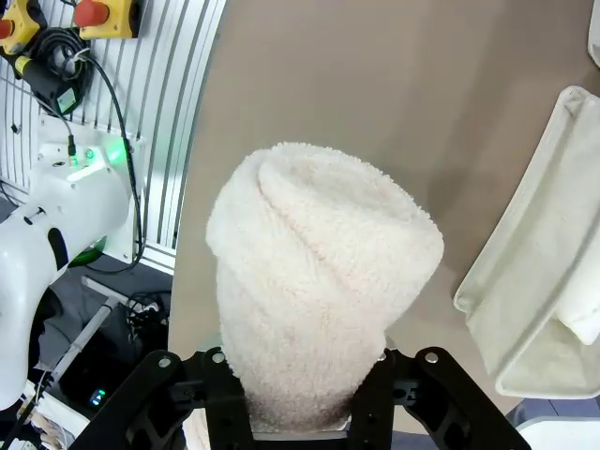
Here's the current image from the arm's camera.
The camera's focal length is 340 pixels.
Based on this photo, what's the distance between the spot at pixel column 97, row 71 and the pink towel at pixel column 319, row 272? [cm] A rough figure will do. Straight line: 52cm.
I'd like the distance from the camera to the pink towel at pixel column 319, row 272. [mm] Depth: 87mm.
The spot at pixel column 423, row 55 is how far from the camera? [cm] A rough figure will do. Roughly 25cm from the viewpoint.
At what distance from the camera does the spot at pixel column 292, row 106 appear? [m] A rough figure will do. Close to 0.28m.
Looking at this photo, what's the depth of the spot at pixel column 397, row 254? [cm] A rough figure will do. The depth is 9cm.
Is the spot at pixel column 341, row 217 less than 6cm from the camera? No
